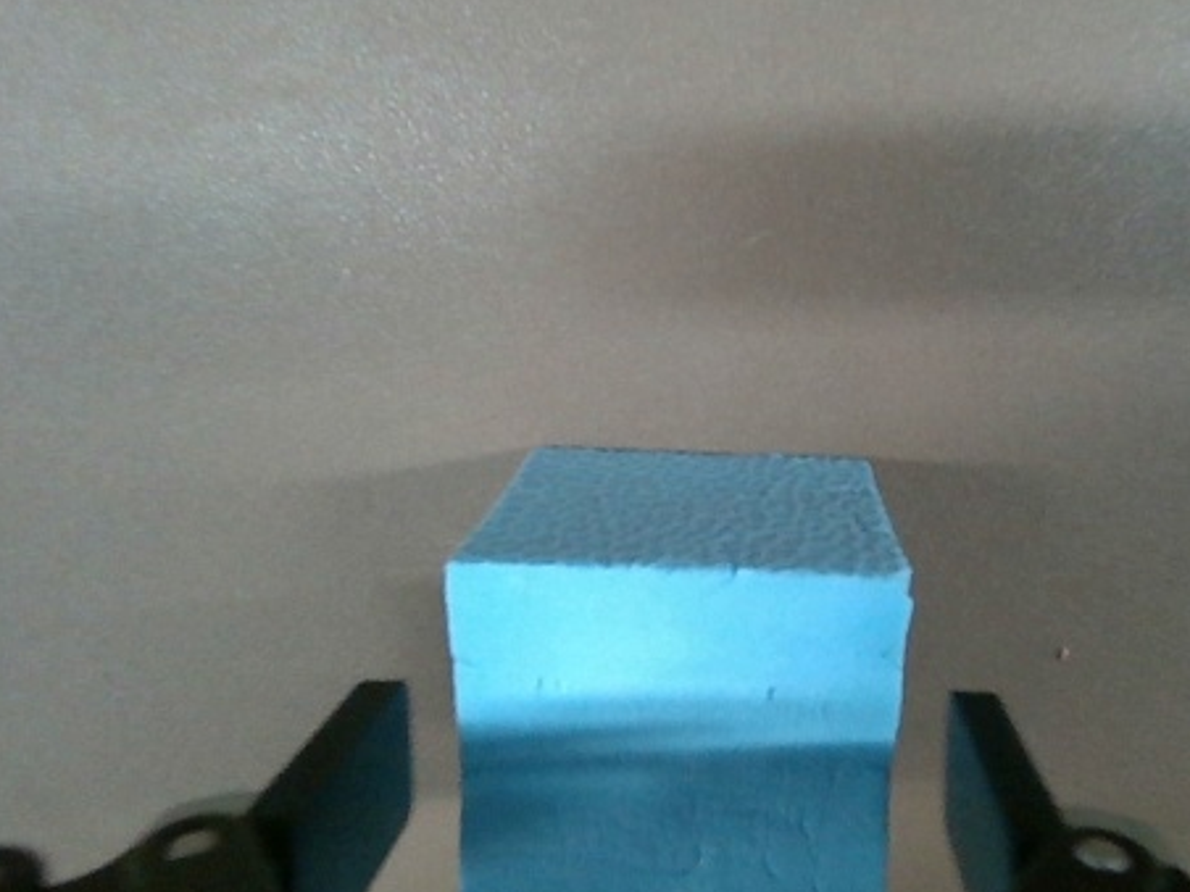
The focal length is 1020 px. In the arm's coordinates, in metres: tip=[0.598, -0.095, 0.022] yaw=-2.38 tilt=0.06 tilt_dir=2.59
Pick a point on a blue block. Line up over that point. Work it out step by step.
Blue block: pixel (677, 706)
Where the gripper would land: (678, 760)
Gap right in the image ≈ 0.004 m
Gap up in the image ≈ 0.028 m
Image right, in the arm's axes = (cos(yaw), sin(yaw)) = (cos(-2.38), sin(-2.38)) = (-0.724, -0.690)
Image up, in the arm's axes = (-sin(yaw), cos(yaw)) = (0.690, -0.724)
Move = gap right × image right + gap up × image up = 0.004 × (-0.724, -0.690) + 0.028 × (0.690, -0.724) = (0.016, -0.023) m
Goal = tip + move = (0.598, -0.095) + (0.016, -0.023) = (0.614, -0.118) m
Distance to move = √(0.016² + (-0.023)²) = 0.028 m
Lined up before moving (within 0.02 m)? 0.028 ≥ 0.02, so no
